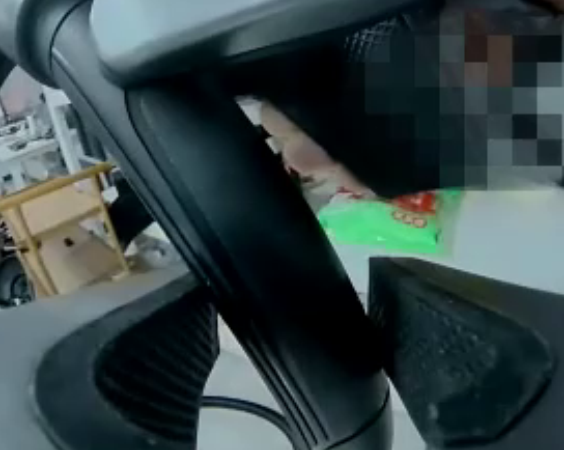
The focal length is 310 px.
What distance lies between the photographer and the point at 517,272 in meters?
0.452

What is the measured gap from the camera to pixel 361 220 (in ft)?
1.934

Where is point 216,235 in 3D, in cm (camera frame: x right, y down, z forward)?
(-1.2, 0.2, 6.2)

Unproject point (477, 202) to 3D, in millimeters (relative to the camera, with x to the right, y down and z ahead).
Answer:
(366, -23, 543)

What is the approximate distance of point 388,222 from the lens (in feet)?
1.826

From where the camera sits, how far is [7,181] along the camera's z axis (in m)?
1.808

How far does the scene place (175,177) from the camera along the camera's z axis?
59mm

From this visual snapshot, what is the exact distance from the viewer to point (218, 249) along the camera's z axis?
6.3 cm

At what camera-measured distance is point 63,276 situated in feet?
3.277

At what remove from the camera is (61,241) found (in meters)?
1.210

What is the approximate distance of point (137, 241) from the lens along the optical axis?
1.224 m
